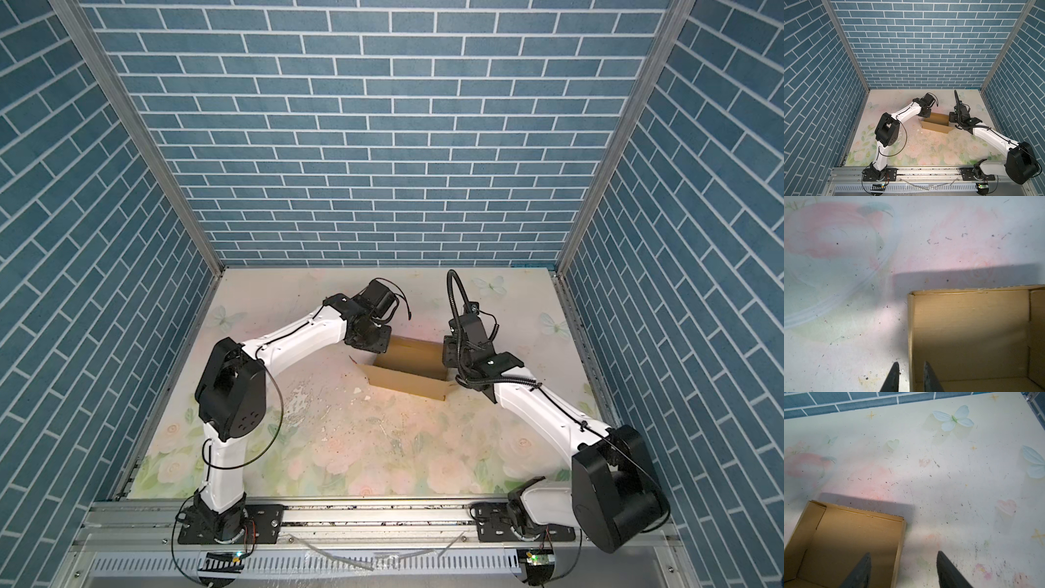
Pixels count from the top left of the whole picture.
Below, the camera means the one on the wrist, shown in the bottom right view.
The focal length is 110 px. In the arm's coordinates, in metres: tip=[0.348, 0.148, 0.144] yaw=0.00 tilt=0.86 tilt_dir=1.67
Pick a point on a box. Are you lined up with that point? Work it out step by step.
Box: at (848, 541)
Where the gripper would land if it went straight down: (909, 549)
Gap right in the image ≈ -0.129 m
Gap up in the image ≈ 0.015 m
Image right, in the arm's axes = (cos(yaw), sin(yaw)) = (cos(0.00), sin(0.00)) = (1.000, 0.000)
Image up, in the arm's axes = (-sin(yaw), cos(yaw)) = (0.000, 1.000)
Move = gap right · image right + gap up · image up = -0.129 · (1.000, 0.000) + 0.015 · (0.000, 1.000) = (-0.129, 0.015) m
Goal = tip + move = (0.348, 0.148) + (-0.129, 0.015) = (0.219, 0.163) m
Distance to move = √((-0.129)² + 0.015²) = 0.130 m
Lined up (within 0.02 m)? 0.130 ≥ 0.02, so no
